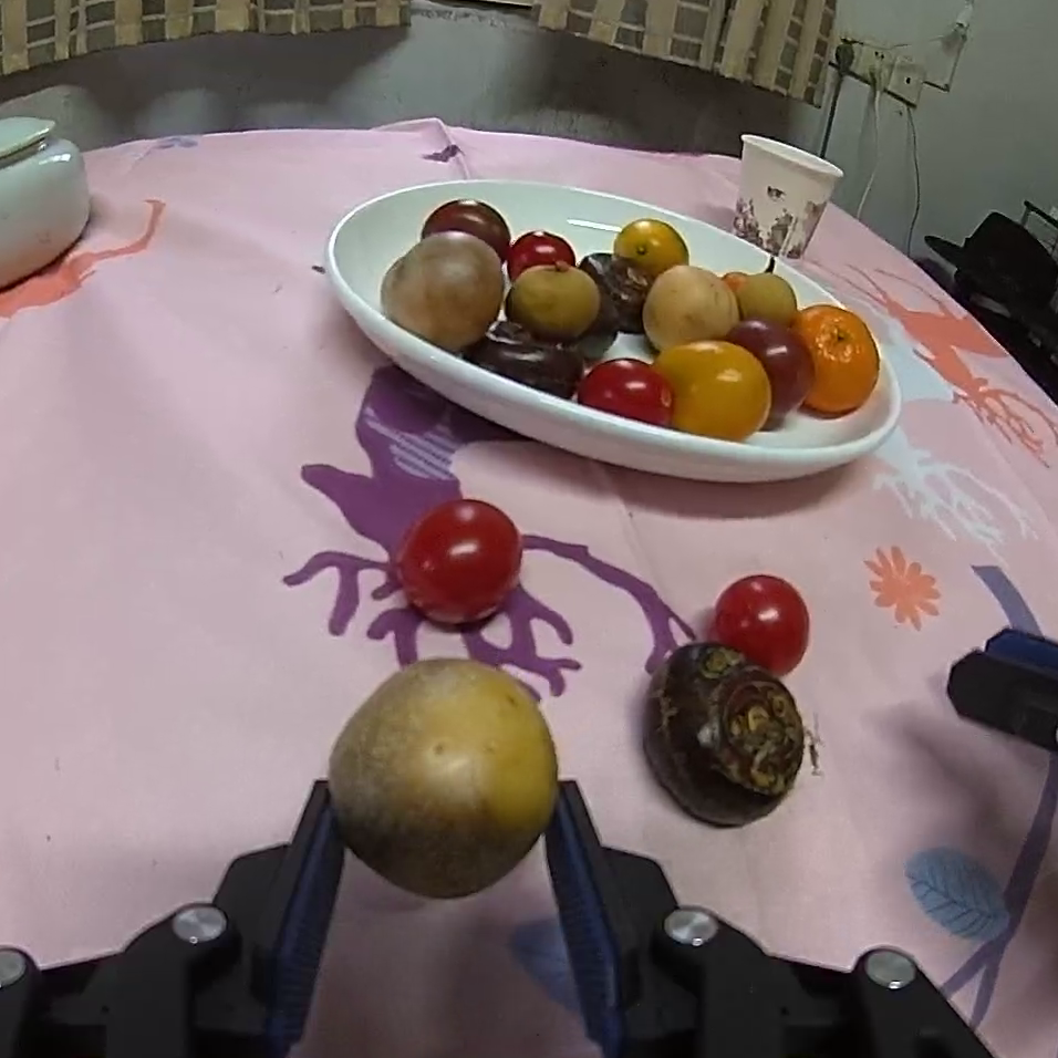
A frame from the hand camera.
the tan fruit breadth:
0.039 m
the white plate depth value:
0.188 m
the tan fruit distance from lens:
0.102 m
